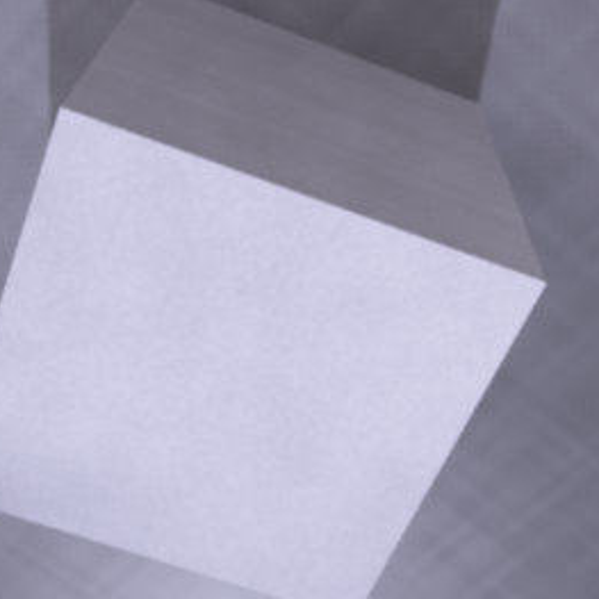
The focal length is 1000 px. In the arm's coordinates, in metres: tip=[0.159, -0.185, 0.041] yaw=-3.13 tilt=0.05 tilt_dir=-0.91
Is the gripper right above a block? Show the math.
Block: pixel (247, 304)
Where the gripper would land: (212, 414)
Gap right in the image ~ 0.004 m
Gap up in the image ~ 0.015 m
Image right, in the arm's axes = (cos(yaw), sin(yaw)) = (cos(-3.13), sin(-3.13)) = (-1.000, -0.012)
Image up, in the arm's axes = (-sin(yaw), cos(yaw)) = (0.012, -1.000)
Move = gap right * image right + gap up * image up = 0.004 * (-1.000, -0.012) + 0.015 * (0.012, -1.000) = (-0.004, -0.015) m
Goal = tip + move = (0.159, -0.185) + (-0.004, -0.015) = (0.155, -0.200) m
Length of the move = sqrt((-0.004)**2 + (-0.015)**2) = 0.016 m
Lined up (within 0.02 m)? 0.016 < 0.02, so yes
